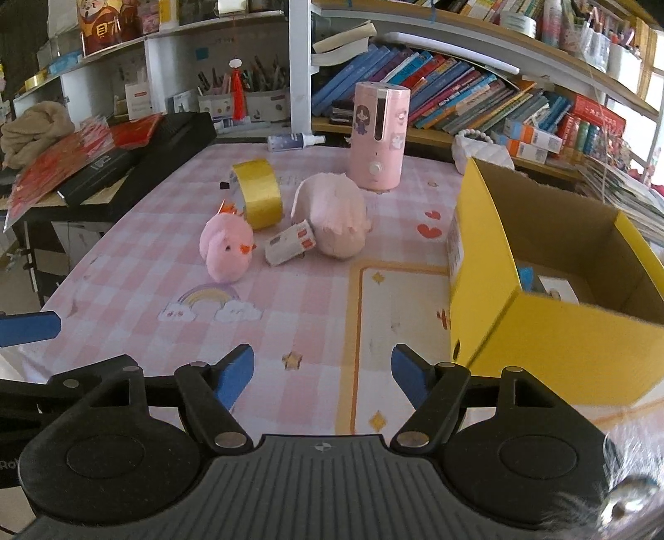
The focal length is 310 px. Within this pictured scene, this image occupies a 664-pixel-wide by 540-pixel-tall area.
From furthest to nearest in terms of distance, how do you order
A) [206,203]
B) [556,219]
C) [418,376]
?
1. [206,203]
2. [556,219]
3. [418,376]

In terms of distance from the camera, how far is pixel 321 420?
20.8 cm

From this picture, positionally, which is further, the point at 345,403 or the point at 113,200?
the point at 113,200

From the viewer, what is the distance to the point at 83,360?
0.23 m

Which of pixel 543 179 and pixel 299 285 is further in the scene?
pixel 543 179

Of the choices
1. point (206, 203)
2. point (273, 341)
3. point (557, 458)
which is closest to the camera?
point (557, 458)

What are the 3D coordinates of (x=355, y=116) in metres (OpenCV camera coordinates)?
(0.050, -0.235, 0.414)

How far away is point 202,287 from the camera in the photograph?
0.997 feet

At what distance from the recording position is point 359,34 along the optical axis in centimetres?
49.4

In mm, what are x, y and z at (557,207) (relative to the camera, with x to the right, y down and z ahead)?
(281, -82, 284)

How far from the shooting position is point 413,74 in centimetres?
55.1

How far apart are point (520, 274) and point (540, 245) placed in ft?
0.34

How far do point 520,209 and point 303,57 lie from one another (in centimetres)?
47.7

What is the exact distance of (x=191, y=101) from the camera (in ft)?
2.46

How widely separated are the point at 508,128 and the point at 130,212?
0.78 meters

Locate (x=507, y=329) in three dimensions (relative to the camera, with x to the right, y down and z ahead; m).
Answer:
(0.112, 0.032, 0.161)

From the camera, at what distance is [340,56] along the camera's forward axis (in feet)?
1.70

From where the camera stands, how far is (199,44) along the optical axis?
708mm

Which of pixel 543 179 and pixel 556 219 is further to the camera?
pixel 543 179

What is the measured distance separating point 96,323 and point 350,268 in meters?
0.28

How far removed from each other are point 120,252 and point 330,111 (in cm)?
53.5

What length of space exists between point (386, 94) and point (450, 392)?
0.40 m

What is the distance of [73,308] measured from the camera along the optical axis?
10.65 inches
